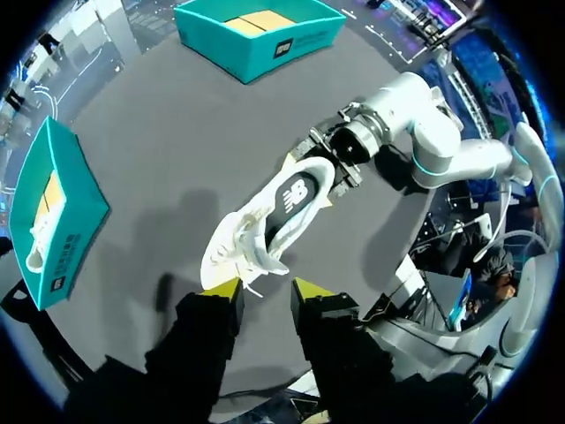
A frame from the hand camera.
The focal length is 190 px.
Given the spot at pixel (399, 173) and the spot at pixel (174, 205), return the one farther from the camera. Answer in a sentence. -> Comparing the spot at pixel (174, 205) and the spot at pixel (399, 173), the more distant object is the spot at pixel (399, 173).
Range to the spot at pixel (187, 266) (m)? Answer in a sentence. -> The camera is separated from the spot at pixel (187, 266) by 0.317 m.
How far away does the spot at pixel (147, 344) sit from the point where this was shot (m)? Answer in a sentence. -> From the lens, the spot at pixel (147, 344) is about 0.278 m away.
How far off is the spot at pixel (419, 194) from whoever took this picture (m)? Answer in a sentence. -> Looking through the camera, the spot at pixel (419, 194) is about 0.446 m away.
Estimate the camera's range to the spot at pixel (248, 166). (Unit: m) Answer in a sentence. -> The estimated depth of the spot at pixel (248, 166) from the camera is 0.350 m.
